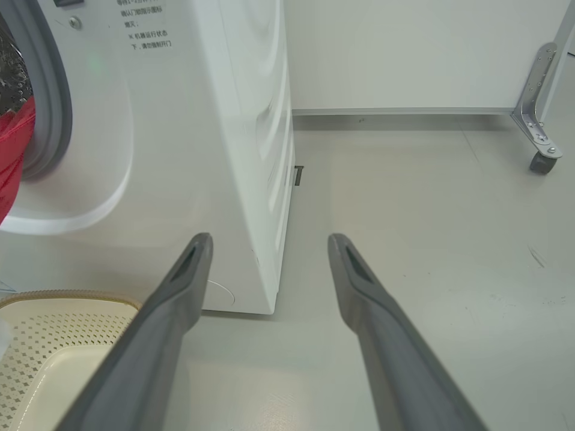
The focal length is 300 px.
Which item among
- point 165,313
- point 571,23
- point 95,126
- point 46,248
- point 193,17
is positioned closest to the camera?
point 165,313

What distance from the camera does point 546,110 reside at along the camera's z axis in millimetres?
755

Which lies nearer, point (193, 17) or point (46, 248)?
point (193, 17)

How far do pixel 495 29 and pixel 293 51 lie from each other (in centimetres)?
42.2

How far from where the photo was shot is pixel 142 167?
252mm

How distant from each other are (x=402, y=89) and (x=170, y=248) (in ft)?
2.223

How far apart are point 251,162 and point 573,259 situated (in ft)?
1.897

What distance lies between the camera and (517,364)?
1.353ft

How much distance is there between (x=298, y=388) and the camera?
400 mm

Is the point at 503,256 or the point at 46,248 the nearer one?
the point at 46,248

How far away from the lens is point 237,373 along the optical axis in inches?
16.36

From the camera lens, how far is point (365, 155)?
0.763 metres

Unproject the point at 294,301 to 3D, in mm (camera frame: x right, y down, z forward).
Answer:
(11, 143, 493)

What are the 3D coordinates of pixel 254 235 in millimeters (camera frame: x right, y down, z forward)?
(-37, 23, 324)

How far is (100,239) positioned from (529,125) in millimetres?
904

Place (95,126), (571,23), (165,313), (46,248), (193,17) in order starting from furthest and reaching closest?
(571,23) > (46,248) > (95,126) > (193,17) > (165,313)

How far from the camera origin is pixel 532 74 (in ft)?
2.250

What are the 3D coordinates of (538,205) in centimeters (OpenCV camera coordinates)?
(49.3, -1.9, 61.4)

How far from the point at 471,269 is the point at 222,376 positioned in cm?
43.9

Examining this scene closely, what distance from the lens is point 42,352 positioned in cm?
41.8

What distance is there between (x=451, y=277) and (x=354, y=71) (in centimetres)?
50.7

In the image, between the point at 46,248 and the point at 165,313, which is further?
the point at 46,248

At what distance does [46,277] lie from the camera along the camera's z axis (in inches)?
16.77
